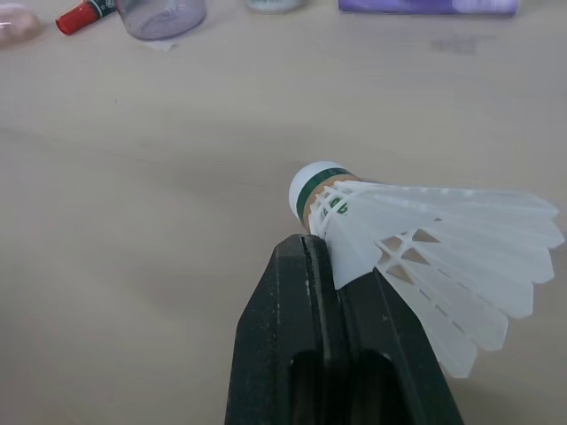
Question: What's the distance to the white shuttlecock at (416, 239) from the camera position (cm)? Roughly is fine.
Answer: 10 cm.

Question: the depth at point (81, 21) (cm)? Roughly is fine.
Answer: Approximately 32 cm.

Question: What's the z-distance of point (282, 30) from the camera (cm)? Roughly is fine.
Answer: Estimated at 26 cm.

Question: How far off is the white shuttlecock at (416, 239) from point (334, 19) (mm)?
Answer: The distance is about 222 mm.

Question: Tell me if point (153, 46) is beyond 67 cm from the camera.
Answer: No

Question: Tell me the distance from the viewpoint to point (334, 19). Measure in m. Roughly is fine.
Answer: Close to 0.26 m.

